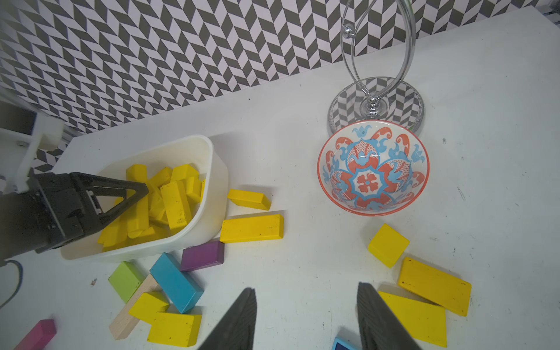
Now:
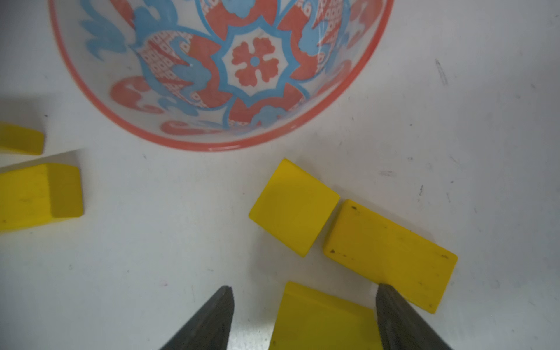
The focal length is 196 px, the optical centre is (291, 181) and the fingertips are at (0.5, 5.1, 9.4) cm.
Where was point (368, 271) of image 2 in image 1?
[422, 292]
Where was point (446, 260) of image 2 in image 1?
[464, 285]
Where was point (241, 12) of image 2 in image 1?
[362, 163]
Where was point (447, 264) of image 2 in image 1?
[466, 288]
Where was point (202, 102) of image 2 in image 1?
[346, 197]
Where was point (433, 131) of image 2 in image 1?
[459, 220]
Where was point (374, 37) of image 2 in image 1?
[422, 187]
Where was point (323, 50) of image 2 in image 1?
[399, 181]
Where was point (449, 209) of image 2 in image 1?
[471, 263]
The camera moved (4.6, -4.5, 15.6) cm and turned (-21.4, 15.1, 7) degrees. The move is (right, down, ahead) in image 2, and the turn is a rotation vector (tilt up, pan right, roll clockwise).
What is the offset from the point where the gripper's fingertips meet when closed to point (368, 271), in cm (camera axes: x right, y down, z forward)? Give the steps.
Match in image 1: (422, 292)
Lens distortion: small, but non-square pixels can throw off triangulation
Estimated depth ≈ 9.6 cm
Right of the camera ≈ 3.7 cm
Down from the camera ≈ 4.1 cm
From the fingertips = (right, down, depth) - fingertips = (3.7, 4.1, 9.6) - (0.5, 5.1, 9.4) = (3.2, -1.0, 0.2) cm
Between the fingers? maybe
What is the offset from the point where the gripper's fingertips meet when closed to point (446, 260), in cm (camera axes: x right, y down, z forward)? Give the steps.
Match in image 1: (464, 285)
Lens distortion: small, but non-square pixels can throw off triangulation
Estimated depth ≈ 9.6 cm
Right of the camera ≈ 7.5 cm
Down from the camera ≈ 3.6 cm
From the fingertips = (right, down, depth) - fingertips = (7.5, 3.6, 9.6) - (0.5, 5.1, 9.4) = (7.0, -1.5, 0.2) cm
Between the fingers? no
